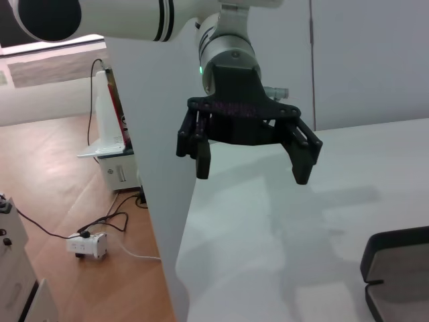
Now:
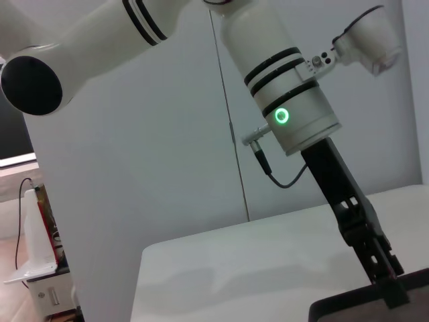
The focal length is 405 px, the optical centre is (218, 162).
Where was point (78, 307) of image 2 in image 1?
[141, 186]
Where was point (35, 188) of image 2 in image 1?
[106, 70]
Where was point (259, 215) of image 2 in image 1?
[327, 126]
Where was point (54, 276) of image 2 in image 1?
[122, 156]
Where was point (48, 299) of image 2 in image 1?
[116, 175]
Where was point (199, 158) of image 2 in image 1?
[270, 58]
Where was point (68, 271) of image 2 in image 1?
[133, 153]
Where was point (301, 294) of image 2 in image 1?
[361, 215]
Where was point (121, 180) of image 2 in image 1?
[187, 75]
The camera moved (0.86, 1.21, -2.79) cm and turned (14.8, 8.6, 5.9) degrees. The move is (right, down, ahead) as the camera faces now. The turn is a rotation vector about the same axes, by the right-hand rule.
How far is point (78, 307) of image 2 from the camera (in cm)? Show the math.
Same point in image 1: (141, 186)
Lens distortion: small
Corrected for the turn = (141, 186) rotated by (-14.8, -8.6, -5.9) degrees = (78, 311)
Disparity in y = 311 − 307 = 4 px, too small to triangulate
Estimated depth ≈ 214.3 cm
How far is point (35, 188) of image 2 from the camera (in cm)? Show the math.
Same point in image 1: (106, 70)
Lens distortion: small
Corrected for the turn = (106, 70) rotated by (-14.8, -8.6, -5.9) degrees = (36, 190)
Disparity in y = 190 − 188 = 2 px, too small to triangulate
Estimated depth ≈ 200.6 cm
